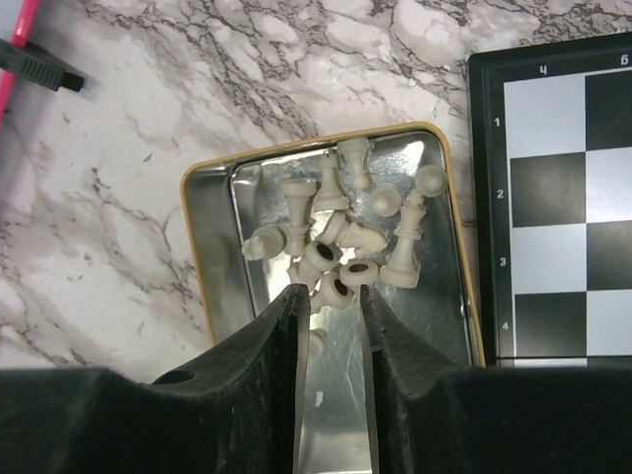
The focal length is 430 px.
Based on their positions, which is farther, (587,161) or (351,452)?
(351,452)

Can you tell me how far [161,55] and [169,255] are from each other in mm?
109

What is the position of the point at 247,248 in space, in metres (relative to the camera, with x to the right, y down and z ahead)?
(-0.032, 0.005, 0.208)

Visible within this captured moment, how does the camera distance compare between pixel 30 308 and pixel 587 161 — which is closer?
pixel 587 161

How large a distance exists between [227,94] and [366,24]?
0.262 ft

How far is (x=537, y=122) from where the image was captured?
0.587 ft

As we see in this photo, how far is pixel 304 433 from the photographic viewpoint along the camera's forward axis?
9.84 inches

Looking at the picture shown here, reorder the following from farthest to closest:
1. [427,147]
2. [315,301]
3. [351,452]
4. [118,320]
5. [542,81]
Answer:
[118,320] → [351,452] → [315,301] → [427,147] → [542,81]

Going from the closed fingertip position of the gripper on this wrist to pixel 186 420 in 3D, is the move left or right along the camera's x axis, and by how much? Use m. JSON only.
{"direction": "left", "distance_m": 0.020}

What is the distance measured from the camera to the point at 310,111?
0.220 metres

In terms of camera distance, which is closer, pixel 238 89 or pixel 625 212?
pixel 625 212

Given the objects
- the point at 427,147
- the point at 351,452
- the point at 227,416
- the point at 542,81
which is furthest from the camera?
the point at 351,452

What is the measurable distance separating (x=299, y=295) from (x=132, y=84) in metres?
0.177

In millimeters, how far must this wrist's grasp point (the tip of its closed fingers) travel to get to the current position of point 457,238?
79

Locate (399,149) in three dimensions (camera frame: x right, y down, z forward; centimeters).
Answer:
(4.1, -4.2, 20.6)

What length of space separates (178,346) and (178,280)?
4.1 cm

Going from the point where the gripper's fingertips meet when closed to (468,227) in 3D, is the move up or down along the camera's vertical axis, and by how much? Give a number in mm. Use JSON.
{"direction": "up", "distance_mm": 24}

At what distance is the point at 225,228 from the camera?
0.224 m

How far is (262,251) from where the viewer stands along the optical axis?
0.686ft

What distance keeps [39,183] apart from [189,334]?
0.128m

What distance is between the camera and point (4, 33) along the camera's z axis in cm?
22.3

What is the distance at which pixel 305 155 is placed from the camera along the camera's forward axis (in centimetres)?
21.5

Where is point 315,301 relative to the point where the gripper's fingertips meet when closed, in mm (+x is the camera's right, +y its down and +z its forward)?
(-6, 14, 74)

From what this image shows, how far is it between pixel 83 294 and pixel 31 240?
4.7cm

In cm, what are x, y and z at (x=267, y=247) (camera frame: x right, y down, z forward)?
(-2.3, 0.5, 21.3)

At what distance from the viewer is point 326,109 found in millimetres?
218

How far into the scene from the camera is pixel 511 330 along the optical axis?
197mm
